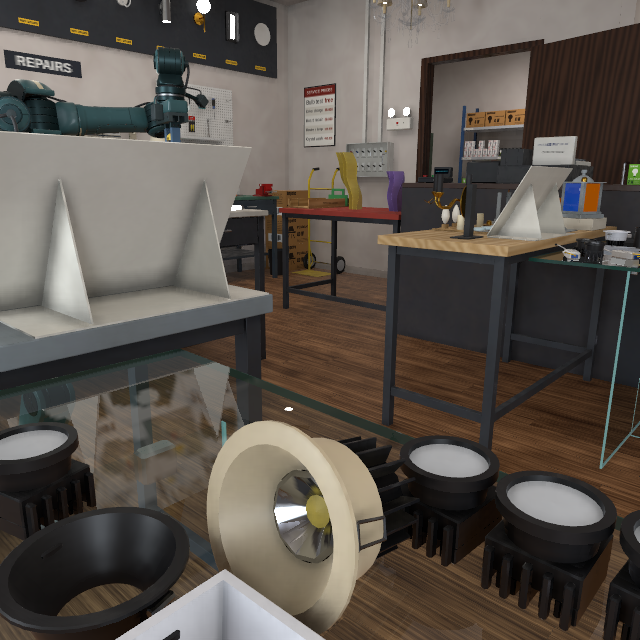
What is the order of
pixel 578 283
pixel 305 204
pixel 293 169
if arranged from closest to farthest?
pixel 578 283 → pixel 305 204 → pixel 293 169

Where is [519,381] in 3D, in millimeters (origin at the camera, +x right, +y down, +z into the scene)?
(1040, 321, 2899)

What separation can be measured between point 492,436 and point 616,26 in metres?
3.680

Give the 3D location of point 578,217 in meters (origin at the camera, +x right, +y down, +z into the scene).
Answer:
(1.169, -0.464, 2.515)

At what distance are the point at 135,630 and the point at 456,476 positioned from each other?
0.224 m

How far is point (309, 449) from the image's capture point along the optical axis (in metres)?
0.308

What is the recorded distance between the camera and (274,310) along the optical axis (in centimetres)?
443.7

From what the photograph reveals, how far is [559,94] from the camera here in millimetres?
4355

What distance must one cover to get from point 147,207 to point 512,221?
161.2 cm

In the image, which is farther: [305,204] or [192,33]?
[192,33]

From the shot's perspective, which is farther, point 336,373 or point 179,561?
point 336,373

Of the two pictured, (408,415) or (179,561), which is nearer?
(179,561)

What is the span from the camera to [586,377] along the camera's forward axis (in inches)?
114.55

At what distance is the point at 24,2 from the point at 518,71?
611.6 cm

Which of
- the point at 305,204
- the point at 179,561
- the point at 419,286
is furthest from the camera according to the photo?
the point at 305,204

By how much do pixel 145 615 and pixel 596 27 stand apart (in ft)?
16.669

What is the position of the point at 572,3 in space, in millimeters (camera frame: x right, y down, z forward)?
(1953, -2449, 4301)

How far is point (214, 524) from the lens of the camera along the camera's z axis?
0.360 m

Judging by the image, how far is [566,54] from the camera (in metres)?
4.267

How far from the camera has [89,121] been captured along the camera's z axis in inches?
57.19

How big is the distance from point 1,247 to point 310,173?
558.3cm

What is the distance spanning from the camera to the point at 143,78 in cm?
512.4

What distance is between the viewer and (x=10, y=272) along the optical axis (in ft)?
2.773
